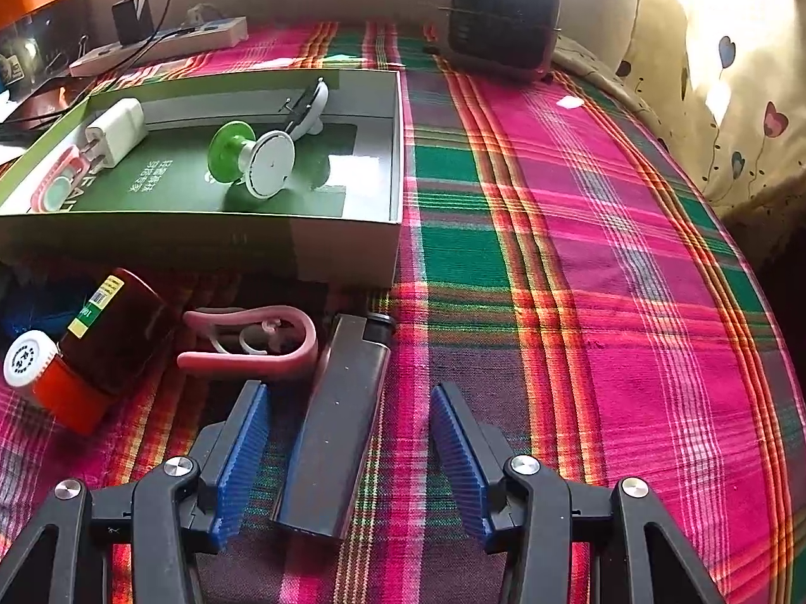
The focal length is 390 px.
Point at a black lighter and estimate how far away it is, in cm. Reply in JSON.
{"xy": [316, 498], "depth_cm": 9.7}
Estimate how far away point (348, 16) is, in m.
0.46
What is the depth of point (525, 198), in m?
0.20
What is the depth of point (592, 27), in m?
0.39
